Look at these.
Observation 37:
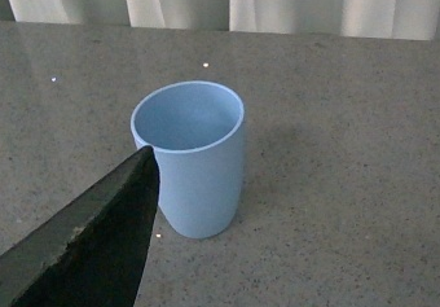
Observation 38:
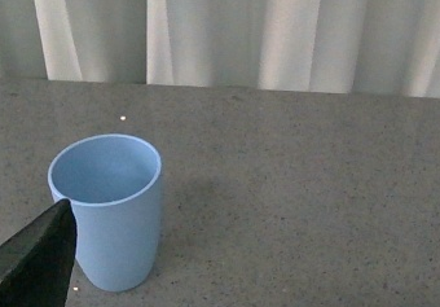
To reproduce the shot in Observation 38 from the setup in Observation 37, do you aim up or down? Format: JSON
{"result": "up"}

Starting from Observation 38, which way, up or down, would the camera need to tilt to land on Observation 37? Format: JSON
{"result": "down"}

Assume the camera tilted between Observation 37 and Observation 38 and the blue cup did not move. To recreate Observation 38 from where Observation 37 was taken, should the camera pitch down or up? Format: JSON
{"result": "up"}

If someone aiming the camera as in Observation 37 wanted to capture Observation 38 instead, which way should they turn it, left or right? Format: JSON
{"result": "right"}

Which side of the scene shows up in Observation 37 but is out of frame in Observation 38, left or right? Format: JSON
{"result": "left"}

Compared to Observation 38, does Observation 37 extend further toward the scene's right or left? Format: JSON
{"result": "left"}

